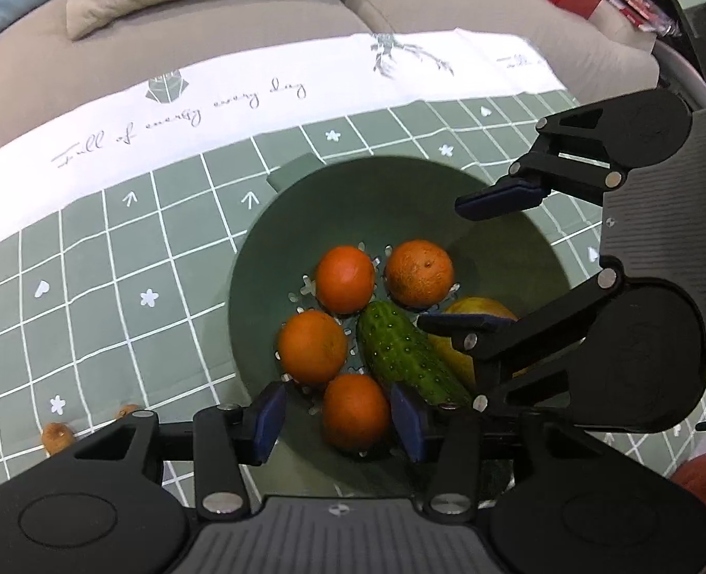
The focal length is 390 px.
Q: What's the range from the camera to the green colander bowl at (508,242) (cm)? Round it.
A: 24cm or so.
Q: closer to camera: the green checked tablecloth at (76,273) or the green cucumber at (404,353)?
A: I'd say the green cucumber.
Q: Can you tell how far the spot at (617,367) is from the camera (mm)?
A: Maybe 92mm.
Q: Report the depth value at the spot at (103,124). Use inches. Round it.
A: Estimated at 12in.
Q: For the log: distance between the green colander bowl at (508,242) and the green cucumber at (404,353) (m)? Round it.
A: Just about 0.11m.
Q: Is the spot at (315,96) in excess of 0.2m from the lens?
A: Yes.
